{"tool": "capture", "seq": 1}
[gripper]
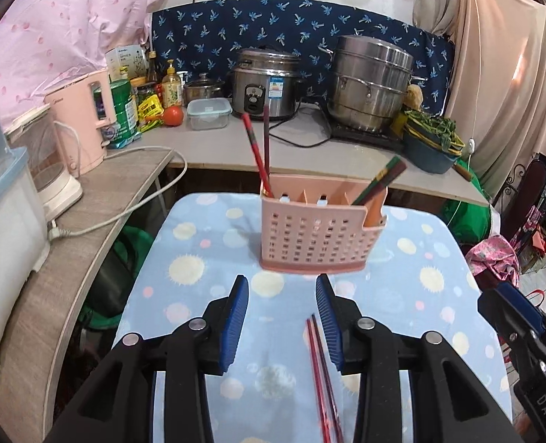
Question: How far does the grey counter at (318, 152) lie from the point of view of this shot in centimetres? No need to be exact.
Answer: roughly 62 cm

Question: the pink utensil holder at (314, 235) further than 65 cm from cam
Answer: no

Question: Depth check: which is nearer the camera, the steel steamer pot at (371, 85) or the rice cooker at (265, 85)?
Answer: the steel steamer pot

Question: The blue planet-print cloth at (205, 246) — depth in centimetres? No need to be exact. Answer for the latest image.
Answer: roughly 40 cm

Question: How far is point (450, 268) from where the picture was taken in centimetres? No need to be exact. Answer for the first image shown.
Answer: roughly 38 cm

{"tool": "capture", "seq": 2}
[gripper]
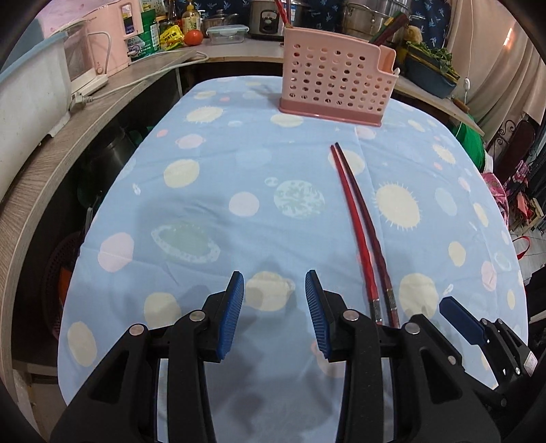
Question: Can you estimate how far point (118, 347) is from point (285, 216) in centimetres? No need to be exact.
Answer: roughly 17 cm

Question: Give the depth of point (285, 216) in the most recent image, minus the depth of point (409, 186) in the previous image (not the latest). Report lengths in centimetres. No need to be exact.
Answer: -36 cm

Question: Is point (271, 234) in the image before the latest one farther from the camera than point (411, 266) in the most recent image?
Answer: yes

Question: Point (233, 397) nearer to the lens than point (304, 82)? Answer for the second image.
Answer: yes

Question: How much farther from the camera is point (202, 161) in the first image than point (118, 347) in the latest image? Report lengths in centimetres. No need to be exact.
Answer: 49 cm

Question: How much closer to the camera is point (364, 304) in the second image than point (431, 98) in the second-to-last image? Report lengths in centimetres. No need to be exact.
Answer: 60 cm

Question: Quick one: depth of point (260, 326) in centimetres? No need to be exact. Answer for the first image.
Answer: roughly 30 cm

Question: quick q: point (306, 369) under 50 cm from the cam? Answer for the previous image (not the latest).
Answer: yes

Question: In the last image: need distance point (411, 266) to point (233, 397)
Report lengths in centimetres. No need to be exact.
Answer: roughly 20 cm

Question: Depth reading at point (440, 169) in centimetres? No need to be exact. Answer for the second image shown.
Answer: roughly 26 cm

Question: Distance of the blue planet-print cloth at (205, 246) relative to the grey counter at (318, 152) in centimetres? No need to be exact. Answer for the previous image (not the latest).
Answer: roughly 41 cm

